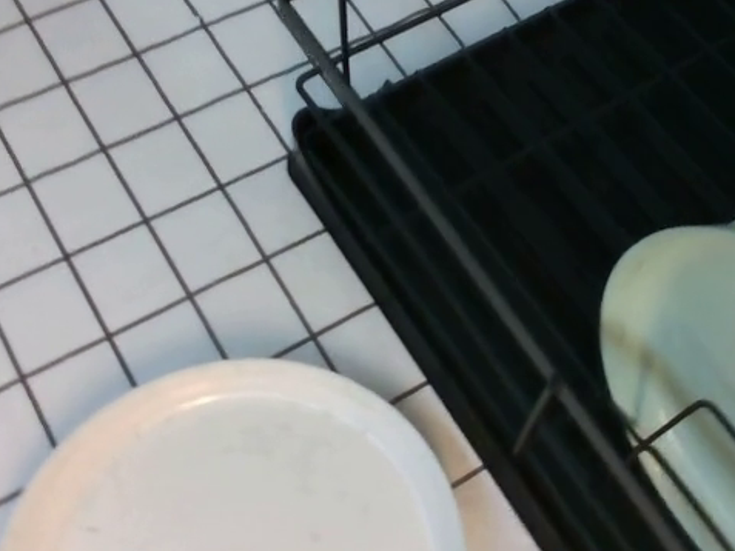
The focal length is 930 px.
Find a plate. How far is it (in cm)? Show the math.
Pixel: (248, 490)
Edge pixels: (26, 490), (450, 490)
Size in pixels = 450 - 26 = 424 px
Actual size ≈ 16.6 cm
Distance from the camera = focal length × actual size / size in pixels = 930 × 16.6 / 424 = 36.4 cm
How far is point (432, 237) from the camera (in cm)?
44.9
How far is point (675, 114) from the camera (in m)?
0.50
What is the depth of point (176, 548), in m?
0.37
